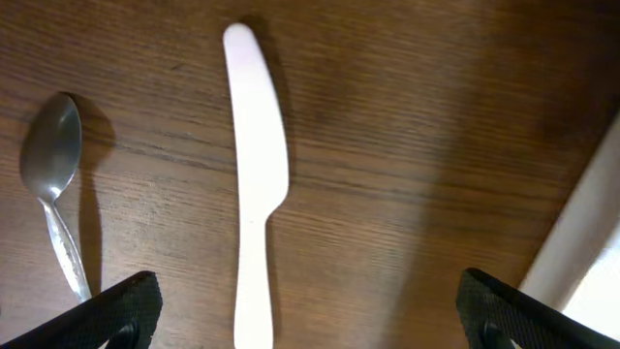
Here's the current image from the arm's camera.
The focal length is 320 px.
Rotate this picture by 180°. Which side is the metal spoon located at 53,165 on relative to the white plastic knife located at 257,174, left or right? Right.
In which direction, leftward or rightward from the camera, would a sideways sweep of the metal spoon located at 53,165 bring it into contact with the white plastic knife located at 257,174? Rightward.
